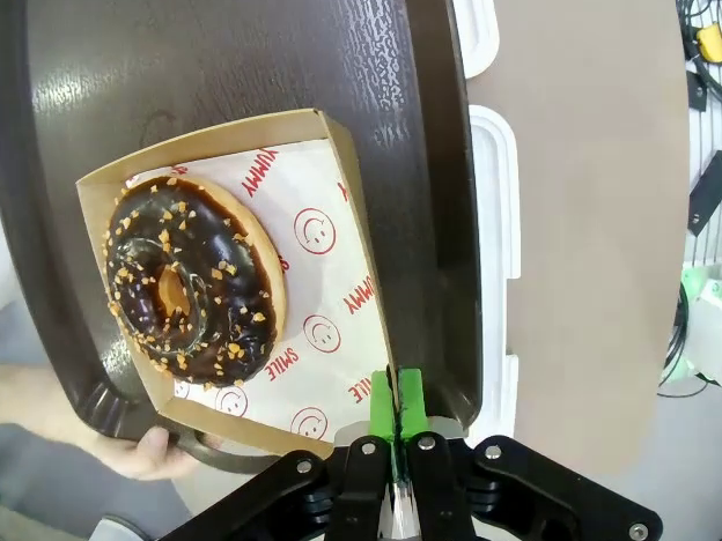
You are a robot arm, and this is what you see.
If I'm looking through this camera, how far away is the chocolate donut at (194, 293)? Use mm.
Its depth is about 141 mm.
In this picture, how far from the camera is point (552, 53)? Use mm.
Roughly 363 mm from the viewpoint.
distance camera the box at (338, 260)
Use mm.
It's about 152 mm away.
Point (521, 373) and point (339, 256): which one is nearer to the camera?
I'd say point (339, 256).
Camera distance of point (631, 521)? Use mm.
64 mm from the camera.
